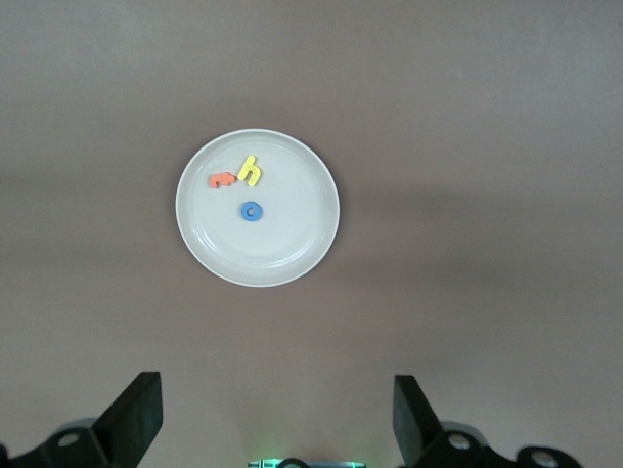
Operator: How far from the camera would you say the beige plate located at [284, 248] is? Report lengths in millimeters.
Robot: Depth: 522 mm.
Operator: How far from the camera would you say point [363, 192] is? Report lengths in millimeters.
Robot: Depth: 506 mm.
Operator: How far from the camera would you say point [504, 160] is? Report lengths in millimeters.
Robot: Depth: 500 mm.
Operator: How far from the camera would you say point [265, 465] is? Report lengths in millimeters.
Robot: Depth: 647 mm.
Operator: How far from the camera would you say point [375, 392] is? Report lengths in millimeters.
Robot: Depth: 608 mm.
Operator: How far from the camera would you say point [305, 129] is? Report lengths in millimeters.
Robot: Depth: 478 mm.
